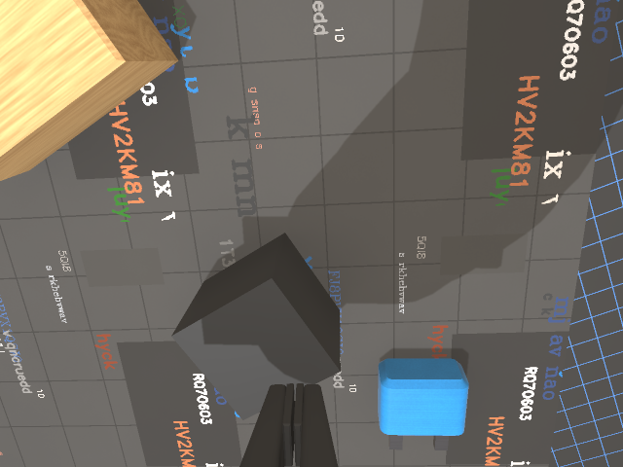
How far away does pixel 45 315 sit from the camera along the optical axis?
22.8 cm

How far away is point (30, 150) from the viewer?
0.166m

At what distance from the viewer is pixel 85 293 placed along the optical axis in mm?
222

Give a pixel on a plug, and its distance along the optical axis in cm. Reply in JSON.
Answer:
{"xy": [421, 400], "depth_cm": 20.8}

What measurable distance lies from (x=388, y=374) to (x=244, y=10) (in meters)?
0.164

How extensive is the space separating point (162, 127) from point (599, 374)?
0.231 m

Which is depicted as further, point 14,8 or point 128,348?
point 128,348

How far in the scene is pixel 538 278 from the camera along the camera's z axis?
208 mm

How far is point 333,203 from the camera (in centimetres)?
20.0

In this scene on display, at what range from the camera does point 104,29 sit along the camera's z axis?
134 millimetres

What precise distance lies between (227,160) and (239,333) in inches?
2.85

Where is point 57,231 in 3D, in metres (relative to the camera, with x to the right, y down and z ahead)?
(-0.115, -0.001, 0.212)

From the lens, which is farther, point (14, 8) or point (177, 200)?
point (177, 200)

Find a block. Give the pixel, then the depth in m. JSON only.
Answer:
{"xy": [68, 70], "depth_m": 0.136}

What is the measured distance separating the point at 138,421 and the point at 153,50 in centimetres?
18.9

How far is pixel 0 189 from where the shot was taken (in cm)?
20.6

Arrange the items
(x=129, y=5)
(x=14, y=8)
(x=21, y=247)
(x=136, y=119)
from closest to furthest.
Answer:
(x=14, y=8), (x=129, y=5), (x=136, y=119), (x=21, y=247)

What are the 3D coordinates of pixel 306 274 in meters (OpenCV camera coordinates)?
(-0.002, 0.018, 0.201)

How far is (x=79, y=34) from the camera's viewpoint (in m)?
0.133

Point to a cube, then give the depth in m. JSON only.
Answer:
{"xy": [262, 327], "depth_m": 0.171}
